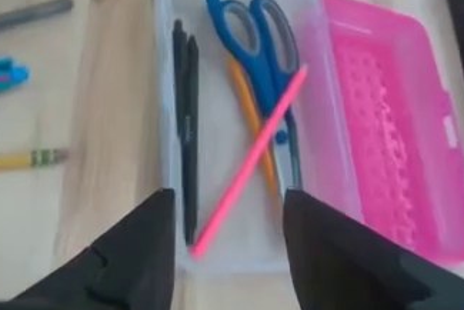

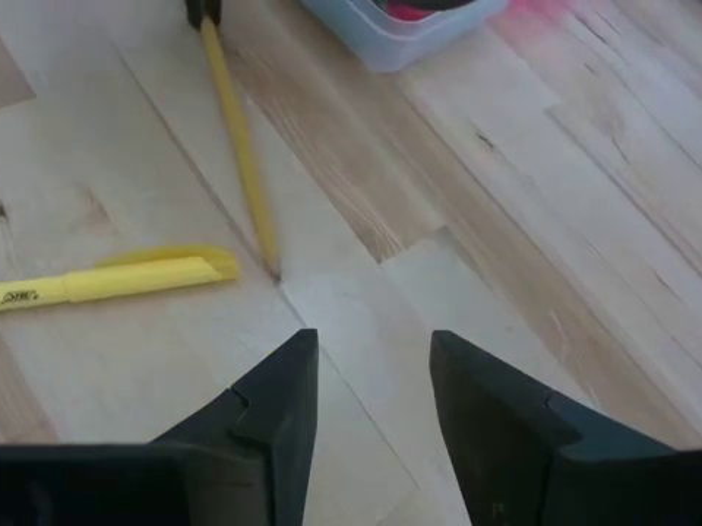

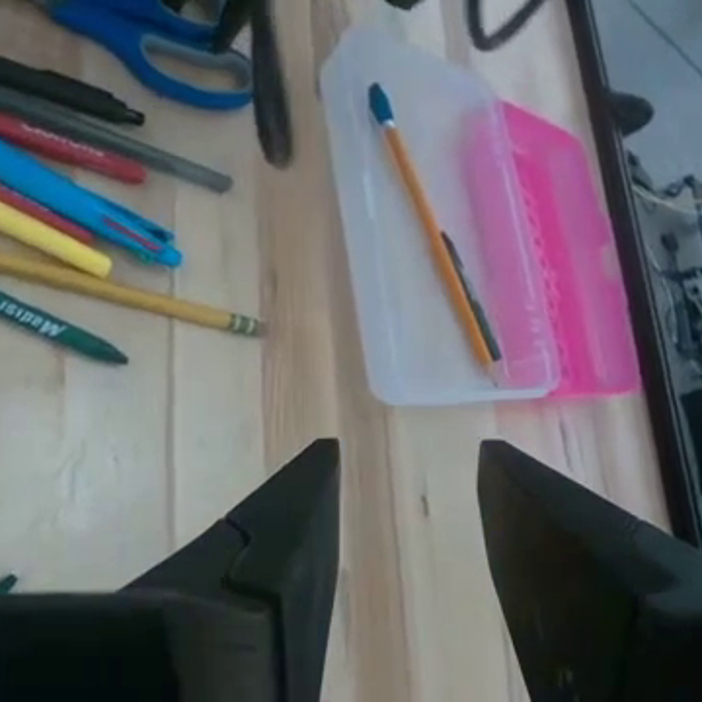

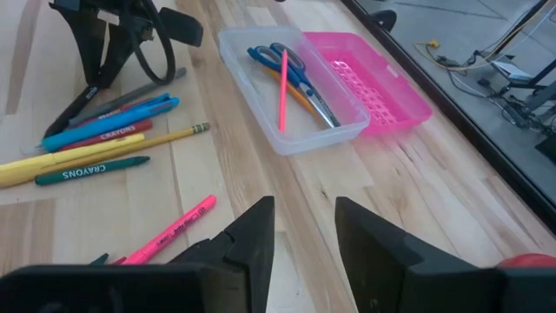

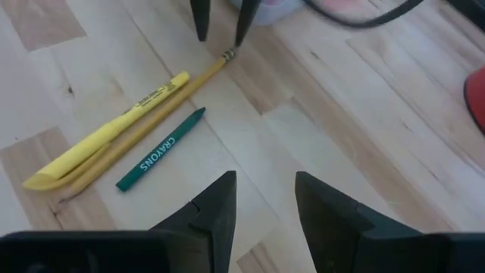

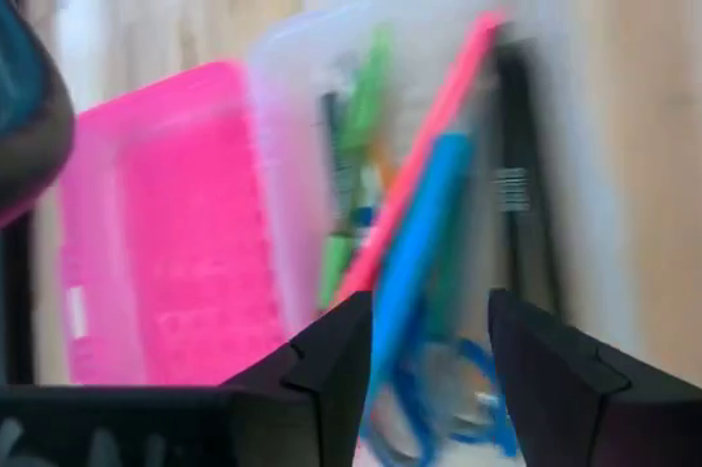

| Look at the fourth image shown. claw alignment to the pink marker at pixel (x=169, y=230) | Left 10.0 centimeters and down 8.0 centimeters. |
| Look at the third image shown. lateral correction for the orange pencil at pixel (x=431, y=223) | Right. |
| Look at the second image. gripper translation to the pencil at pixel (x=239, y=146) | Left 5.3 centimeters, up 3.0 centimeters and forward 13.4 centimeters. |
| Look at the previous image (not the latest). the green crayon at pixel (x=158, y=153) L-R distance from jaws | Left 7.4 centimeters. |
